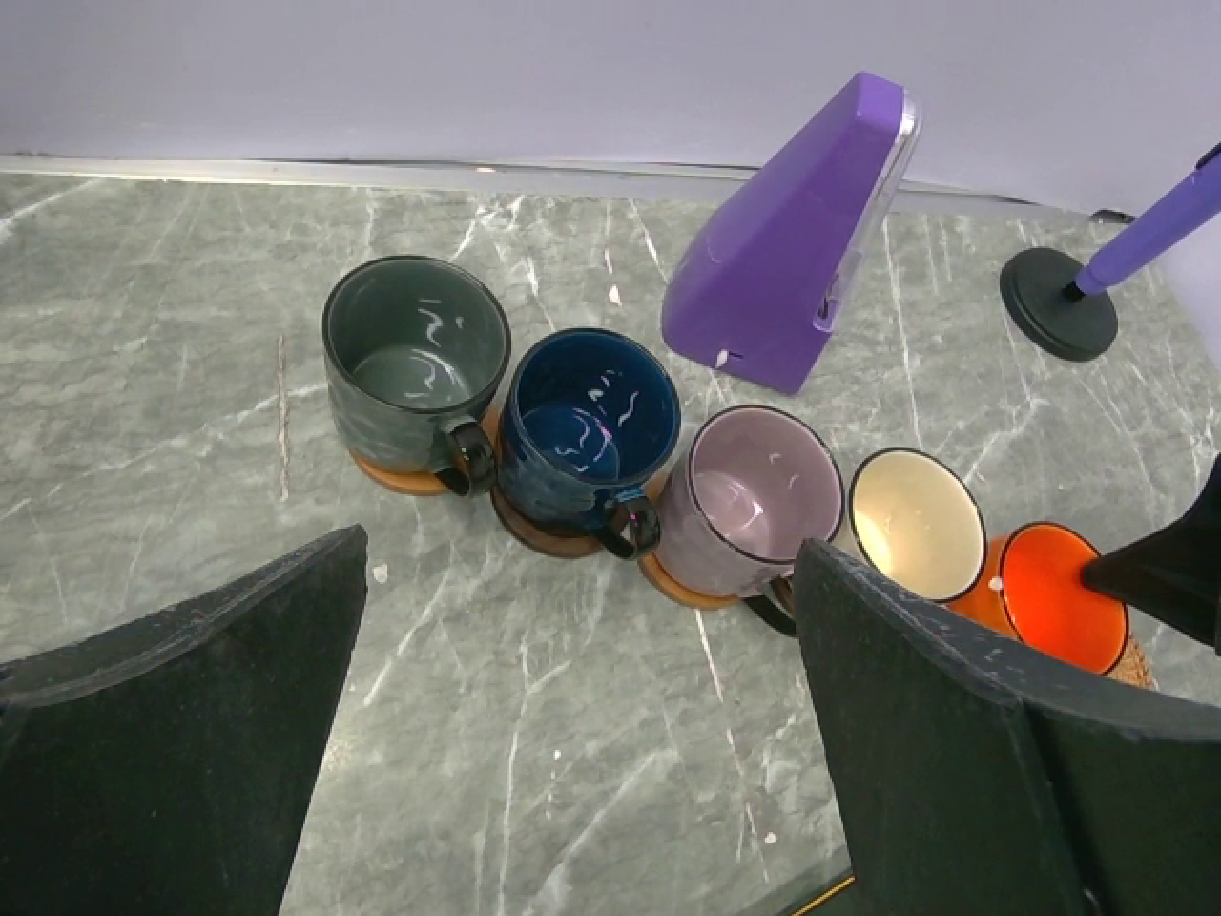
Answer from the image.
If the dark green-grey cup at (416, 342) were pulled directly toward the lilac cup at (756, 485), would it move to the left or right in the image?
Right
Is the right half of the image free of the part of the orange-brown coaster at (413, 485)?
Yes
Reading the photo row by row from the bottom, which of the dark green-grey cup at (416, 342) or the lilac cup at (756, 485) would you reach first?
The lilac cup
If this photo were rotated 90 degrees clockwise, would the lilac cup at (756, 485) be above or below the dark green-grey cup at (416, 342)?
Below
